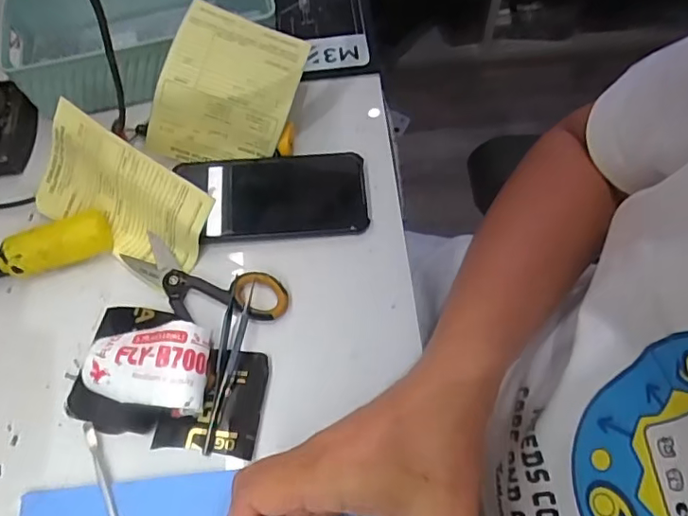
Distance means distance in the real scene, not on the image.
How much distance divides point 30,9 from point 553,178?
19.95 inches

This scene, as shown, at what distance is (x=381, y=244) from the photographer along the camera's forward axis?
0.460 metres

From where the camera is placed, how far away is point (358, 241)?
46.3cm

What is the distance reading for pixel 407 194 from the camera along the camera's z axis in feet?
4.546

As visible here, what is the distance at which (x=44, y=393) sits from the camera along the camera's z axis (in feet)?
1.364

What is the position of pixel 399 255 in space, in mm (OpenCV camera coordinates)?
(45, -2, 453)

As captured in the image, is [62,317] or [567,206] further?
[62,317]

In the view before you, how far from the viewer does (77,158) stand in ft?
1.481

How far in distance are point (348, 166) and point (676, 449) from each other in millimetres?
312

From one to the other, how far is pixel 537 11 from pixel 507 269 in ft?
5.146

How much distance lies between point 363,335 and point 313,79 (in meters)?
0.269

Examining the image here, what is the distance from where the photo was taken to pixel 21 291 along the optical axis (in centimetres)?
45.3

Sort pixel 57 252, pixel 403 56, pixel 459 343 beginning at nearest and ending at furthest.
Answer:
pixel 459 343 < pixel 57 252 < pixel 403 56

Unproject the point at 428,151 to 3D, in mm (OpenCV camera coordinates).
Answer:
(219, -276, 1453)

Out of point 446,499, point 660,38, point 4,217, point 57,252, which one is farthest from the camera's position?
point 660,38

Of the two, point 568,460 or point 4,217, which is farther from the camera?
point 4,217

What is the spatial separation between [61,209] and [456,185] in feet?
3.513

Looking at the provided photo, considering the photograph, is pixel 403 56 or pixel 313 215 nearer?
pixel 313 215

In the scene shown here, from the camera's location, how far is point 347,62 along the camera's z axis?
0.559 m

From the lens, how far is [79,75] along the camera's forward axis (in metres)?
0.489

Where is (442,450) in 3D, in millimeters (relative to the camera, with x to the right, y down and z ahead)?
(48, 95, 278)

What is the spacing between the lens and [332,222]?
1.524ft

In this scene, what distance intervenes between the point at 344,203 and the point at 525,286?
17.8cm
